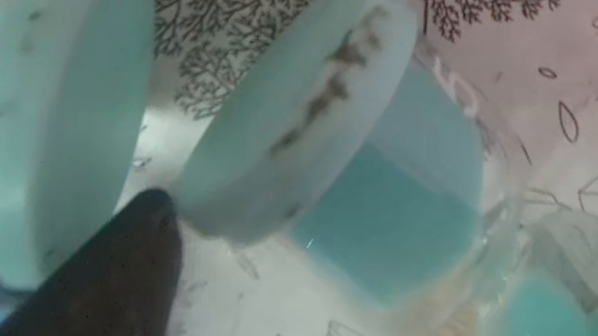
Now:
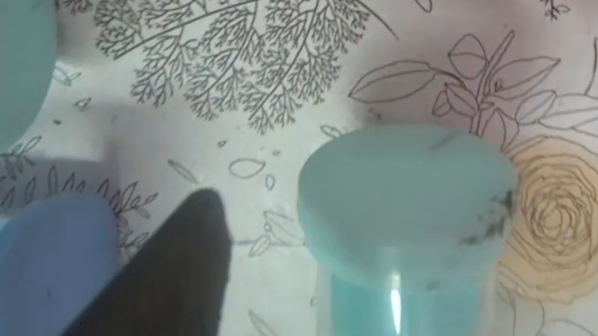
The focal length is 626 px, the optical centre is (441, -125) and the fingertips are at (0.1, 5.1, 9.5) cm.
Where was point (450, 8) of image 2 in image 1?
[595, 143]
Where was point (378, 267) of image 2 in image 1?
out of view
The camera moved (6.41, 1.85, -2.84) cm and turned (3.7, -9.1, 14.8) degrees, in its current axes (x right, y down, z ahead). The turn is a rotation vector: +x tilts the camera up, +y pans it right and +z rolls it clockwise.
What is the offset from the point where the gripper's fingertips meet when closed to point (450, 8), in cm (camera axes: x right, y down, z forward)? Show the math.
Match in image 1: (595, 143)
Lens distortion: small
With the camera's turn undone = (595, 143) rotated by (-3.7, 9.1, -14.8) degrees = (788, 144)
Shift in x = 788 − 450 = 338 px
Pixels from centre = 788 − 441 = 347 px
Depth = (focal length × move right − pixels from centre × move ahead) / shift = (626 × 6.41 − 347 × (-2.84)) / 338 = (4012.66 − (-985.48)) / 338 = 4998.14 / 338 = 14.8 cm
Right of the camera = (x − centre x) × depth / focal length = (450 − 441) × 14.8 / 626 = 0.2 cm
Down from the camera = (y − centre y) × depth / focal length = (8 − (-125)) × 14.8 / 626 = 3.1 cm
Offset = (right, down, depth) − fingertips = (0.2, 3.1, 14.8) − (0.1, 5.1, 9.5) = (0.1, -2.0, 5.3) cm
Between the fingers? no
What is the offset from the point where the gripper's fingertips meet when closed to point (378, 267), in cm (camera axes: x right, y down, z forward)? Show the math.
Match in image 1: out of view, so can't triangulate
Depth ≈ 11.1 cm
Right of the camera ≈ -1.1 cm
Down from the camera ≈ 6.5 cm
Offset = (right, down, depth) − fingertips = (-1.1, 6.5, 11.1) − (0.1, 5.1, 9.5) = (-1.2, 1.4, 1.6) cm
Between the fingers? no
